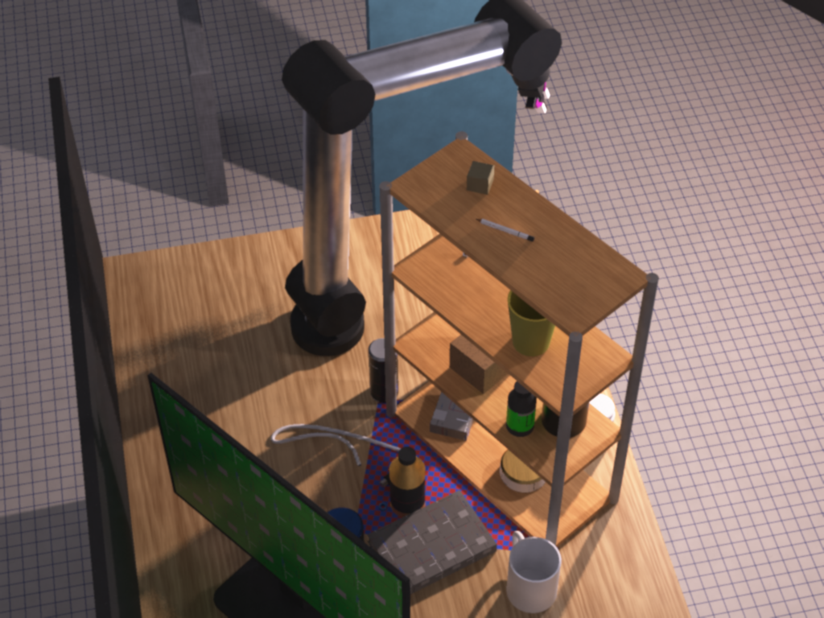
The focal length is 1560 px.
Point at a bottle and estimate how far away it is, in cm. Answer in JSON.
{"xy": [407, 483], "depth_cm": 262.0}
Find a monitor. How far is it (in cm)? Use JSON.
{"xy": [272, 529], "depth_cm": 241.9}
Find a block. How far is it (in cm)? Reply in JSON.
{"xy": [479, 177], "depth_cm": 234.6}
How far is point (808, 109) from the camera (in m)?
4.558
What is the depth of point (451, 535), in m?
2.655
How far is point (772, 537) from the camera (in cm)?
364.5
